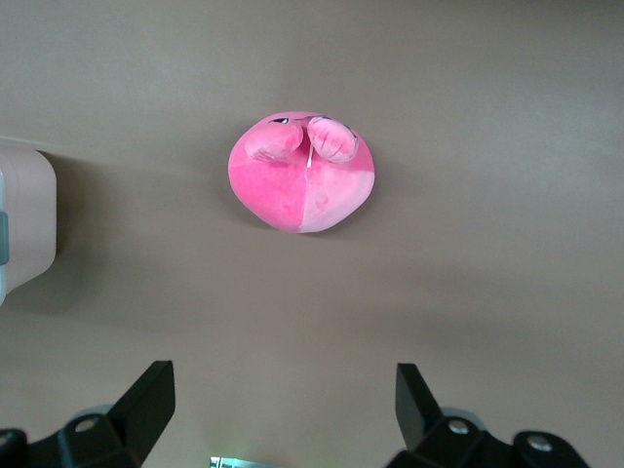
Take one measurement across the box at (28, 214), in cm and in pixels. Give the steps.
Real span ≈ 18.6 cm
Edge pixels: (28, 147), (28, 281)
Span in pixels = 281 - 147 = 134 px
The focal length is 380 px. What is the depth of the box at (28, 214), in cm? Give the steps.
Depth = focal length * real span / span in pixels = 380 * 18.6 / 134 = 52.7 cm
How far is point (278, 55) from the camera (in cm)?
53.0
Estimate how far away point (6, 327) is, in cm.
61.8
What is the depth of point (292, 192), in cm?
42.9
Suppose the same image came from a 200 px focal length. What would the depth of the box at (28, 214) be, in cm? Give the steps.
Depth = focal length * real span / span in pixels = 200 * 18.6 / 134 = 27.8 cm
